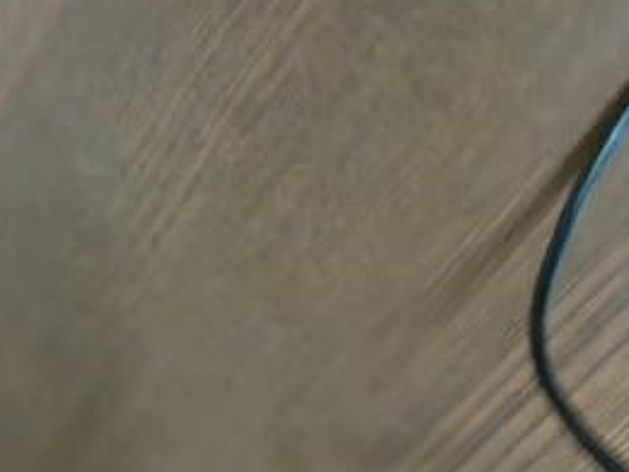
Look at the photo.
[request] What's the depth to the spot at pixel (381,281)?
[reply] Close to 31.6 centimeters.
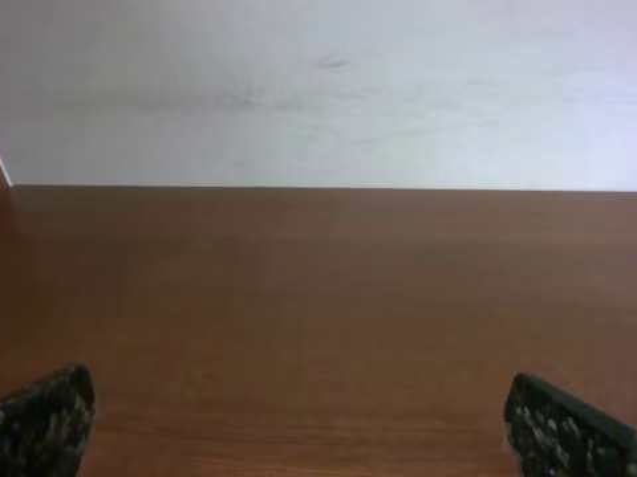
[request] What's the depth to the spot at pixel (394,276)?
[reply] Close to 43.5 centimeters.
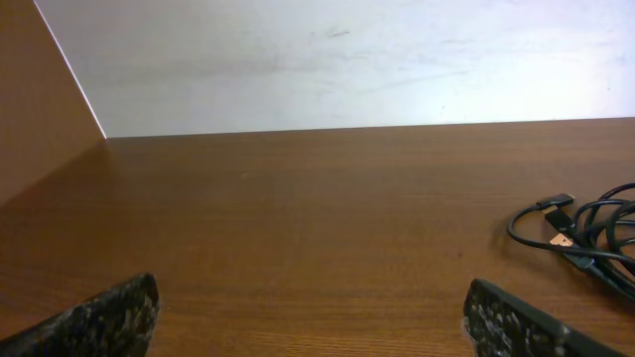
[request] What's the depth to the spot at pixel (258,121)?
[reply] Close to 65.0 centimeters.
